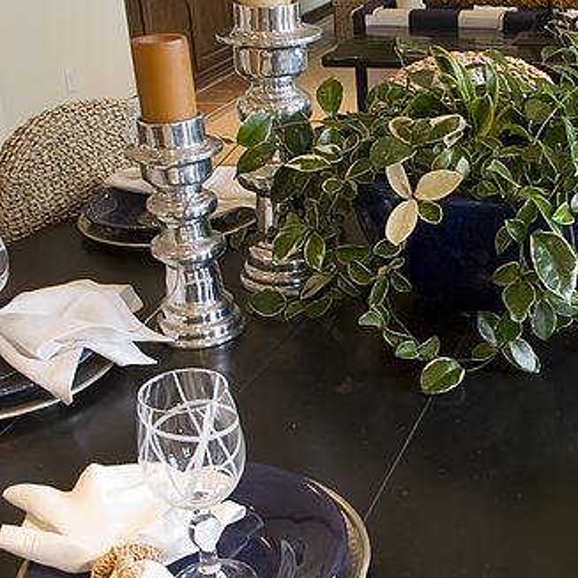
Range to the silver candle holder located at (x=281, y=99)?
Estimated at 1851 millimeters.
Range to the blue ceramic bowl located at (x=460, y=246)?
Estimated at 1679 millimeters.
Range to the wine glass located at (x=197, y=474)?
Estimated at 1290 millimeters.
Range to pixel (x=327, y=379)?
Estimated at 1674 millimeters.
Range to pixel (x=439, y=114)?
Estimated at 1680 millimeters.
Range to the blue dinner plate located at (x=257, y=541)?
Estimated at 1373 millimeters.
